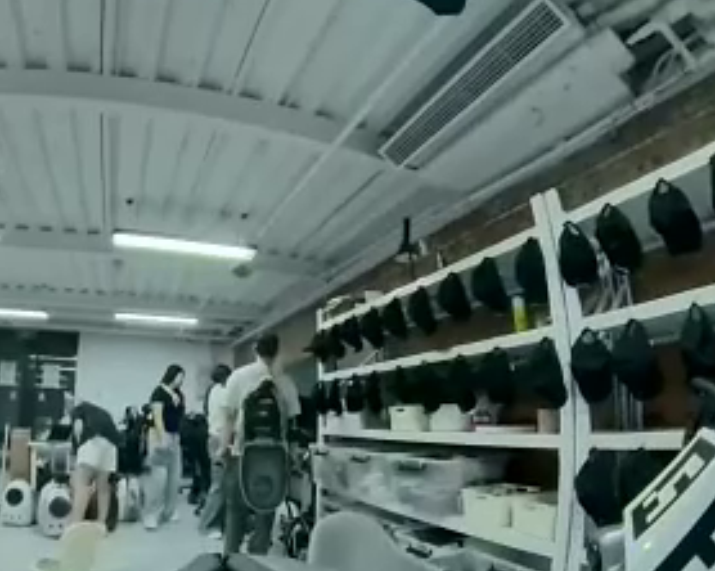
The spot at <487, 93> appears at a camera distance of two hundred two centimetres.
Seen from the camera, the spot at <81, 34> lies at a depth of one hundred fifty-two centimetres.
Along the viewing axis, the spot at <381, 284> lies beyond the spot at <361, 19> by one hundred ninety-four centimetres.
The camera sees the spot at <99, 469> at a depth of two hundred thirty-eight centimetres.
The distance from the camera to the spot at <412, 518> comes out to two hundred twenty-three centimetres.
